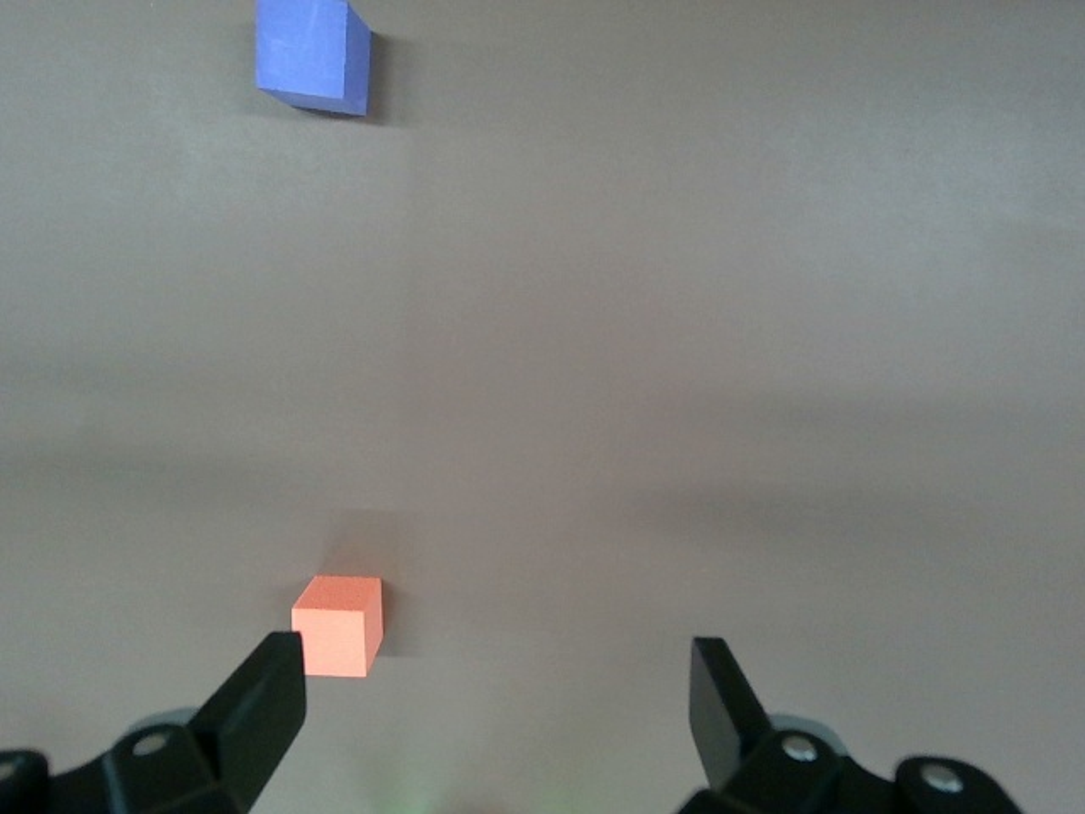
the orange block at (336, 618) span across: 76 millimeters.
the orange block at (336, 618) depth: 544 millimeters.
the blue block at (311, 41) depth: 434 millimeters.
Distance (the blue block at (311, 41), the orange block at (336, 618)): 434 millimeters.
